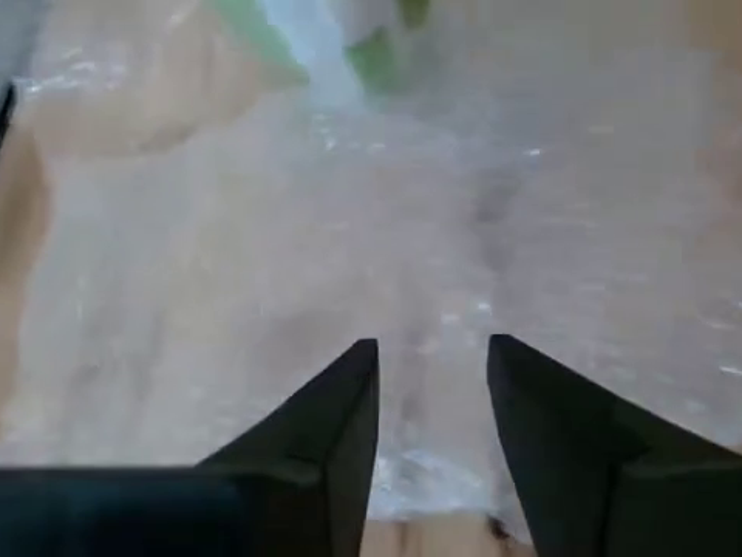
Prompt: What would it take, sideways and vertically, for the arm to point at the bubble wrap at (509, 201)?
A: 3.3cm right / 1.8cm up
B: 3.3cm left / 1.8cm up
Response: A

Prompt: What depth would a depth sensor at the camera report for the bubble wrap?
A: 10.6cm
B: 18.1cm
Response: B

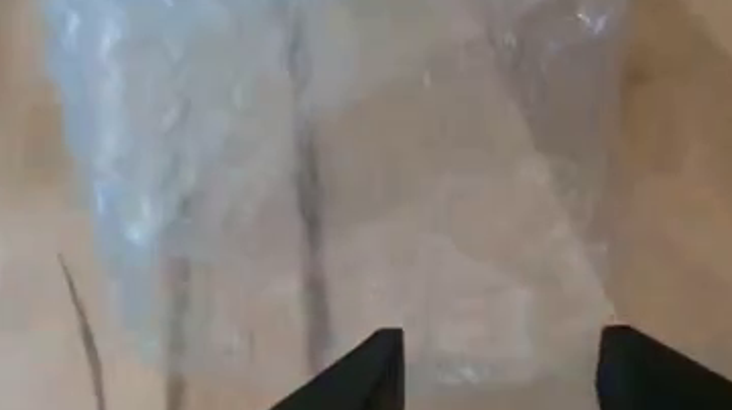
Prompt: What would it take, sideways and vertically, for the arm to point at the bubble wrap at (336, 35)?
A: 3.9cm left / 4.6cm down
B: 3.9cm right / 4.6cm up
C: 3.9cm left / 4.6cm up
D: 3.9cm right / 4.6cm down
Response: C

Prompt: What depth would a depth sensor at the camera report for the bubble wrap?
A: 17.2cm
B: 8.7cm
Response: A

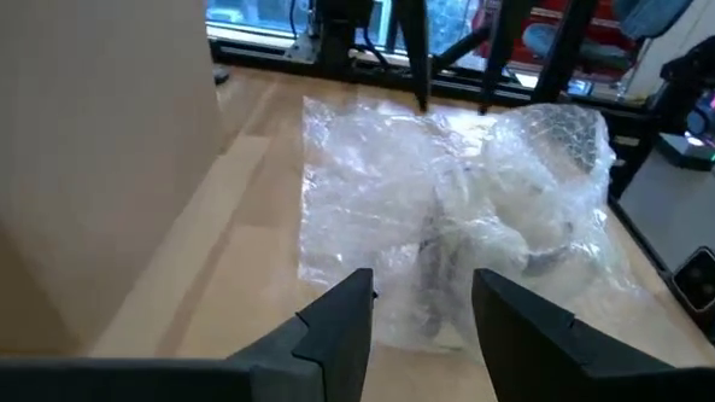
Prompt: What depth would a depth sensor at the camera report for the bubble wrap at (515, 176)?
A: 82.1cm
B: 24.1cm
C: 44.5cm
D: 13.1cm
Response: B

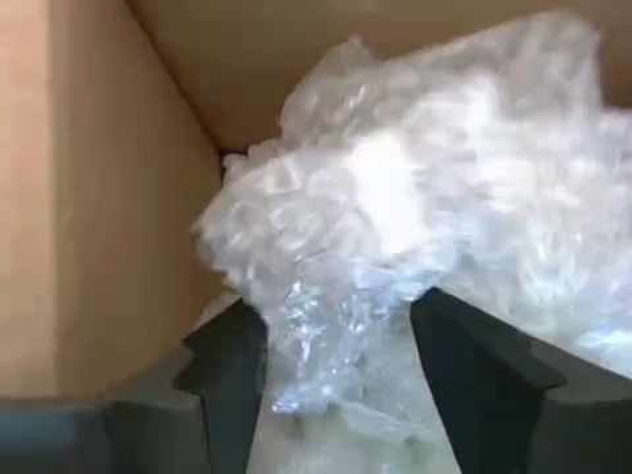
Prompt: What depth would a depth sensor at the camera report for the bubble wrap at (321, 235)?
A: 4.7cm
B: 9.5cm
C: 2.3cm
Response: B

